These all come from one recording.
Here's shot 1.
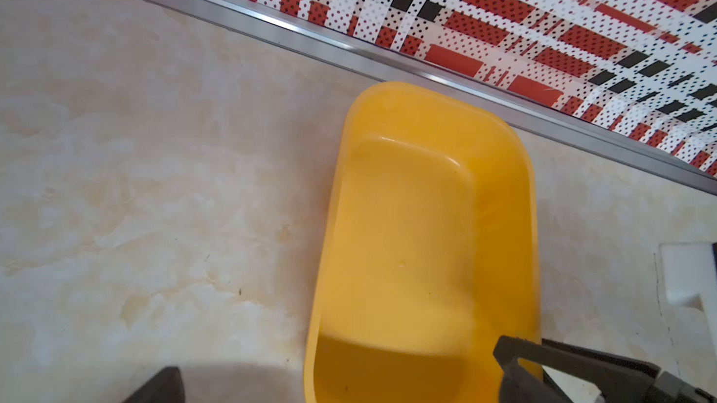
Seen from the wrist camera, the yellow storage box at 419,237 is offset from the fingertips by 7.2 centimeters to the right.
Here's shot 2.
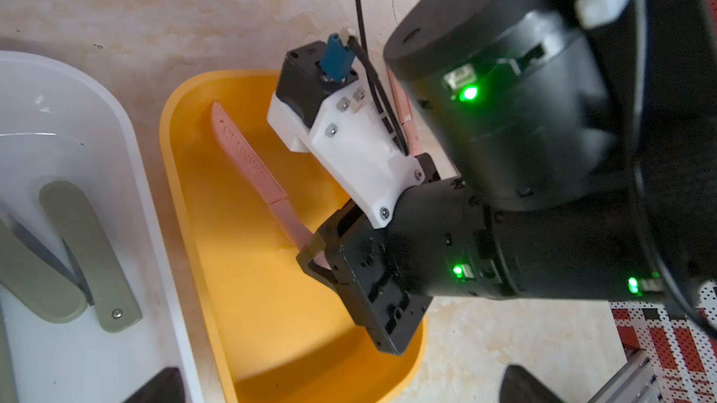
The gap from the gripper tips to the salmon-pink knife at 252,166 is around 17.9 centimeters.
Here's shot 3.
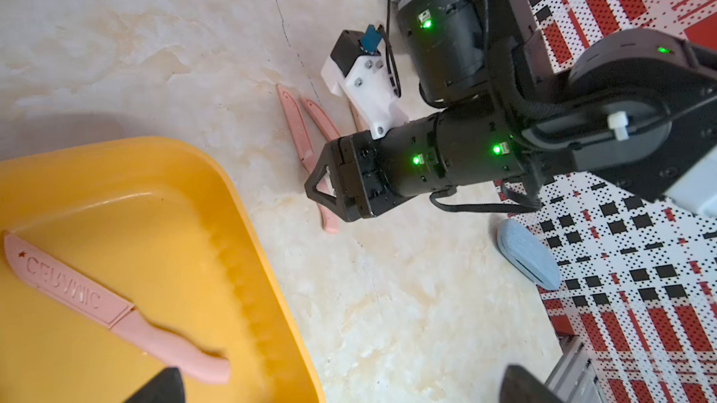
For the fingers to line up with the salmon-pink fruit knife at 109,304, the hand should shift 16.0 centimeters to the left.
